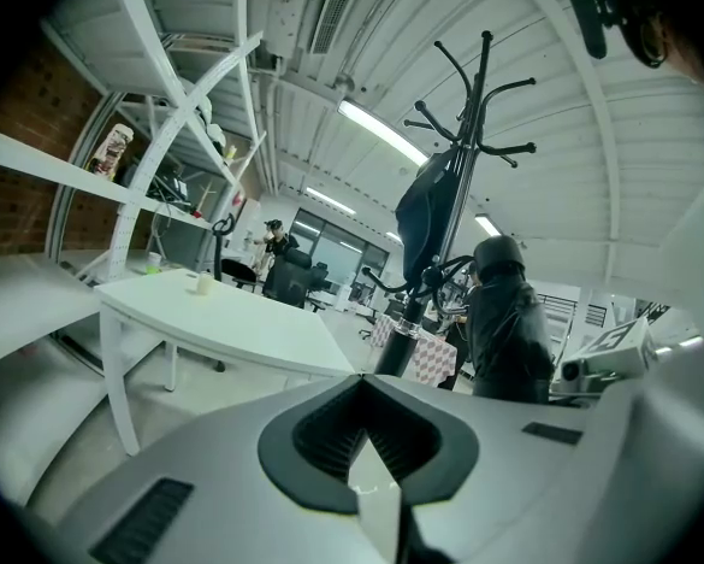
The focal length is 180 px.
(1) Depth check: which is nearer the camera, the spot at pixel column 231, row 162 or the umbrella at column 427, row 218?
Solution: The umbrella at column 427, row 218.
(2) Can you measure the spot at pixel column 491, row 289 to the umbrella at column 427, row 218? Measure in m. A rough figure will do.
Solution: 0.18 m.
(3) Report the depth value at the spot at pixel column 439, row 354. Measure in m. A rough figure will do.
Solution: 1.59 m.
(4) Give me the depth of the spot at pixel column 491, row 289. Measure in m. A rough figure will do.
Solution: 0.11 m.
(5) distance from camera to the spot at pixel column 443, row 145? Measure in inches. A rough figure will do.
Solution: 66 in.
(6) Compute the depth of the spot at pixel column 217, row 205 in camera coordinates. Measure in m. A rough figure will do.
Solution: 1.33 m.
